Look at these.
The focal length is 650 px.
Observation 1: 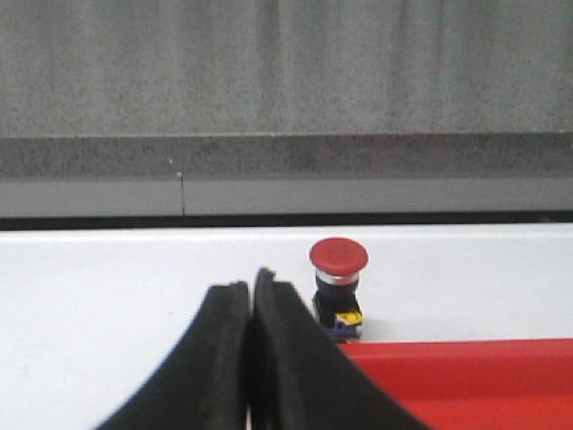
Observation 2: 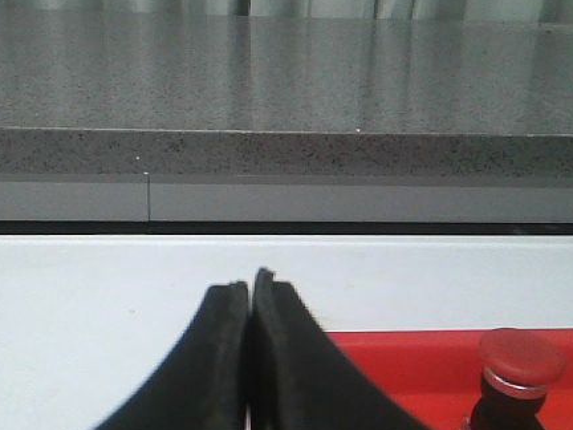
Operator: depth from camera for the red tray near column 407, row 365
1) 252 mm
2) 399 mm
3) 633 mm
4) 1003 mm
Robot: 2)
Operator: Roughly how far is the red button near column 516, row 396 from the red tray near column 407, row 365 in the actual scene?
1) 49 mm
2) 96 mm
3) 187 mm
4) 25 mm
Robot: 2)
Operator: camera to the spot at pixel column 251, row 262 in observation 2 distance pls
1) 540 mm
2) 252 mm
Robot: 1)
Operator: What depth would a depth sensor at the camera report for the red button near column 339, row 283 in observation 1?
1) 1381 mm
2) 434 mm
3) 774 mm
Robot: 2)
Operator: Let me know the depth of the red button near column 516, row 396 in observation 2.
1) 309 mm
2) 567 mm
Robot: 1)
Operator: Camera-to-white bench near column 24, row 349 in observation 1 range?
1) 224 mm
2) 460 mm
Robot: 2)
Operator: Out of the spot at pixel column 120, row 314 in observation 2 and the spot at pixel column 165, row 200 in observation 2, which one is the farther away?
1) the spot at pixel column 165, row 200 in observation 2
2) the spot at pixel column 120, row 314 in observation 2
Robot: 1)
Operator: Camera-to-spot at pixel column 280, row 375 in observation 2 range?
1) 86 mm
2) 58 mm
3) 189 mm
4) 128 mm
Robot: 1)
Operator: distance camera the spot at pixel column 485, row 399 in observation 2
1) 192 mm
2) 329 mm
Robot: 2)
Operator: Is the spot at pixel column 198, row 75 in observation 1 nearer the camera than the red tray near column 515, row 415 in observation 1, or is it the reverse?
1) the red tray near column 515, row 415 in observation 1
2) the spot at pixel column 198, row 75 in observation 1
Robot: 1)
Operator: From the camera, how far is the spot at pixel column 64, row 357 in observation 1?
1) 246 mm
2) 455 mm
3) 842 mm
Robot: 2)
